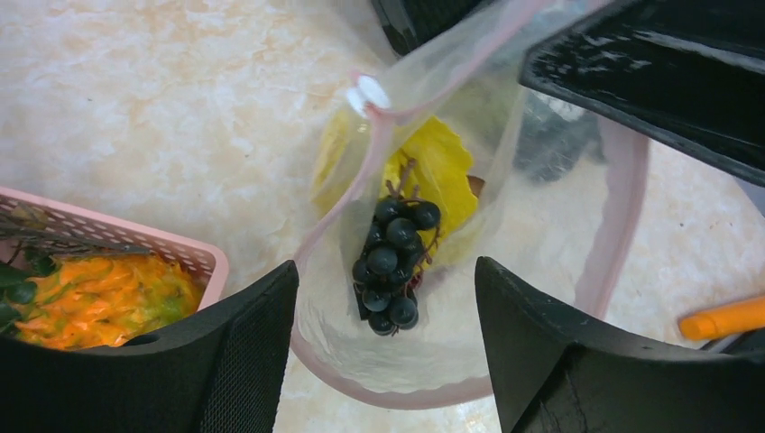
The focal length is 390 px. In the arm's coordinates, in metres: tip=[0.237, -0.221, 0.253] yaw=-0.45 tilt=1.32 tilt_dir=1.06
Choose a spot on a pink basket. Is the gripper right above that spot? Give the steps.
Pink basket: pixel (203, 261)
Where the gripper would land: (330, 345)
Error right in the image ≈ -0.109 m
Error up in the image ≈ 0.053 m
Image right, in the arm's axes = (cos(yaw), sin(yaw)) = (cos(-0.45), sin(-0.45)) = (0.900, -0.435)
Image up, in the arm's axes = (-sin(yaw), cos(yaw)) = (0.435, 0.900)
Move = error right × image right + error up × image up = -0.109 × (0.900, -0.435) + 0.053 × (0.435, 0.900) = (-0.075, 0.095) m
Goal = tip + move = (0.237, -0.221) + (-0.075, 0.095) = (0.162, -0.126) m
Length of the move = √((-0.075)² + 0.095²) = 0.121 m
Lined up (within 0.02 m)? 0.121 ≥ 0.02, so no
